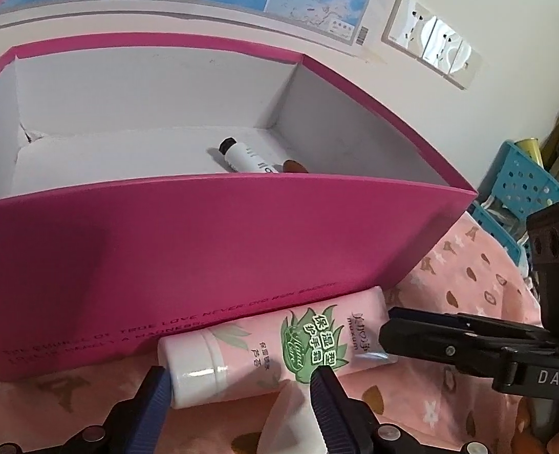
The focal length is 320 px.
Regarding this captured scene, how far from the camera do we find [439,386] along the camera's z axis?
0.18 m

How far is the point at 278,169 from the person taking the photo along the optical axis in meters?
0.30

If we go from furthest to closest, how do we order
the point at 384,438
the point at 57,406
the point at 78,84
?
the point at 78,84 > the point at 57,406 > the point at 384,438

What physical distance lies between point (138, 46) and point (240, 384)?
0.28m

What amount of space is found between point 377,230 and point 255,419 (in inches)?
4.33

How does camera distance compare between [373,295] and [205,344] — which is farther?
[373,295]

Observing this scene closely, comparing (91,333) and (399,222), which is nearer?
(91,333)

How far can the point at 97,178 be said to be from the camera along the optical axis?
21.7 centimetres

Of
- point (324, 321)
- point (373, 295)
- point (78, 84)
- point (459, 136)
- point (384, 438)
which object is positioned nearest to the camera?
point (384, 438)

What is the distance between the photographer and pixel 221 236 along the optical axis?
101 mm

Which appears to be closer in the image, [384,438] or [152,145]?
[384,438]

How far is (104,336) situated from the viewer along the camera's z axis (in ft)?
0.36

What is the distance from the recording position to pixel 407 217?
0.15 meters

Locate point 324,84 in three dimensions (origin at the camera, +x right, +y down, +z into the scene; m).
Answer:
(0.047, -0.145, 0.294)

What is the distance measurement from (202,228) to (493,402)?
10.10 inches

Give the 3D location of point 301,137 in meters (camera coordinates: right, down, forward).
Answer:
(0.025, -0.098, 0.335)

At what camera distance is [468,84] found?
48.3 cm

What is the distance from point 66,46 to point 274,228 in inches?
9.77

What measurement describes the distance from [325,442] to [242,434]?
0.189 ft

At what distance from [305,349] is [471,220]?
0.40 meters

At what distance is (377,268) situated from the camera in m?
0.19

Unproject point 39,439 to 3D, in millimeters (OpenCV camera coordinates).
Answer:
(-104, 88, 83)

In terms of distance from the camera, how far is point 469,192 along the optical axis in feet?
0.58
